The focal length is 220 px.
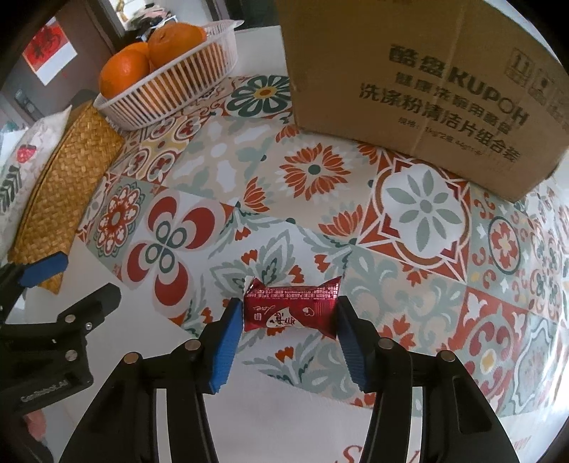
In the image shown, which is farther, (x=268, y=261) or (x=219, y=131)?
(x=219, y=131)

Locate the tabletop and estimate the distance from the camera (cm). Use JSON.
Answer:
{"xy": [277, 410], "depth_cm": 11.3}

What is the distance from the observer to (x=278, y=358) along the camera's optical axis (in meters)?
0.12

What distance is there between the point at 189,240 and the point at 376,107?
0.17 m

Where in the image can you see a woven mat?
[64, 178]

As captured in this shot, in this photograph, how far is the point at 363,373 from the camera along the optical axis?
0.208 ft

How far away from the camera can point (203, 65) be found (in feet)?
0.62

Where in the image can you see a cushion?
[21, 171]

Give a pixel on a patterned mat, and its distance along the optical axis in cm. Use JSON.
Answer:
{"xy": [313, 171], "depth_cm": 16.4}

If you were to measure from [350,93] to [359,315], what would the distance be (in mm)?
148

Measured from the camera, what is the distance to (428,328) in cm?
11.6

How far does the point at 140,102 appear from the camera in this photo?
0.18m

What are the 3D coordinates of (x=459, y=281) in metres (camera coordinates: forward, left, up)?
(0.121, -0.124, -0.026)

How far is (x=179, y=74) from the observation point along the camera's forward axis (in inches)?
6.96

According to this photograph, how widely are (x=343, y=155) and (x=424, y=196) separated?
74 mm

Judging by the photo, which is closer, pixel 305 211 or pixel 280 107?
pixel 305 211

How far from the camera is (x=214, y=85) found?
23.1 cm

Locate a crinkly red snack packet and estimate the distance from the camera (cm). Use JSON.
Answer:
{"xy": [290, 313], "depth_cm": 10.7}

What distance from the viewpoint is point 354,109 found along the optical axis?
132 millimetres

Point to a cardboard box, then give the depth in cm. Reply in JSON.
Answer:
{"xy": [426, 89], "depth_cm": 8.9}

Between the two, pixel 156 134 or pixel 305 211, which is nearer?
pixel 305 211

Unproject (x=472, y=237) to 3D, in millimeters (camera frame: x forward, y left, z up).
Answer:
(129, -147, 6)

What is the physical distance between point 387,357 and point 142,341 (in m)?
0.18
